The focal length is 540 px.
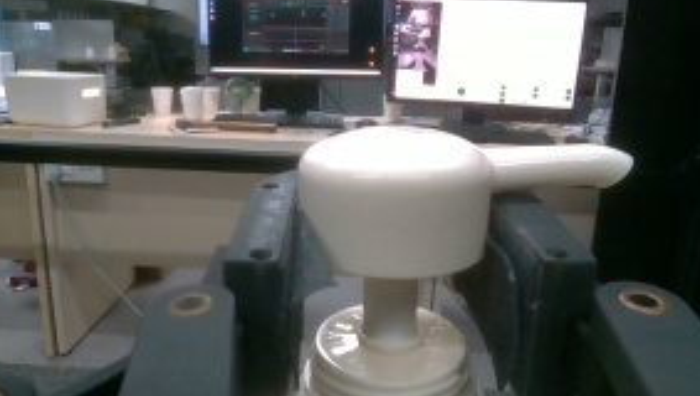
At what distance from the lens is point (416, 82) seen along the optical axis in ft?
5.649

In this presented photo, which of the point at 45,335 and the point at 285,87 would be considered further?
the point at 285,87

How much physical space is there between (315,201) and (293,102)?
6.356ft

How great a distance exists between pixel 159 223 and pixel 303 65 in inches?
27.41

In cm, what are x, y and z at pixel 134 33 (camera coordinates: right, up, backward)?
(-191.7, 146.7, -468.2)

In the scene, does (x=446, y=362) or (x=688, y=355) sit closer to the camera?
(x=688, y=355)

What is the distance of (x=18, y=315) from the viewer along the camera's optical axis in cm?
192.7

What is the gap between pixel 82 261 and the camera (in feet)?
5.460

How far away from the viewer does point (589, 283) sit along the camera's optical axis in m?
0.075

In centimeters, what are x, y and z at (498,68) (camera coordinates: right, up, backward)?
(46.3, 40.7, -167.8)

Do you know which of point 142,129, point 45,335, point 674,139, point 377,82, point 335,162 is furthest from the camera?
point 377,82

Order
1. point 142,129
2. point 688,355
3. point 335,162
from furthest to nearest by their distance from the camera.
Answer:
point 142,129 > point 335,162 > point 688,355

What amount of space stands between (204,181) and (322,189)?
151.7 cm

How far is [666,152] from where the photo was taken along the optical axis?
108.9 cm

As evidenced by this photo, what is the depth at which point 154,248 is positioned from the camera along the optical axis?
1614 mm

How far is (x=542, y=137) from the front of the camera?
164.5 cm

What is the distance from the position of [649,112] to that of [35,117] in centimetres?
156.1

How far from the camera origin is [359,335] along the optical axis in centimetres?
9.3

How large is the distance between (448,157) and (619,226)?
123.3 centimetres

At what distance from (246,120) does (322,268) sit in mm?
1736

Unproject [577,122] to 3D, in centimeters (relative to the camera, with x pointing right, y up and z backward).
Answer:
(73.4, 24.5, -174.2)

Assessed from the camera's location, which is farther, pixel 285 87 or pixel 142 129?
pixel 285 87

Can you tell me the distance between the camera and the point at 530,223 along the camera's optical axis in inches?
3.33
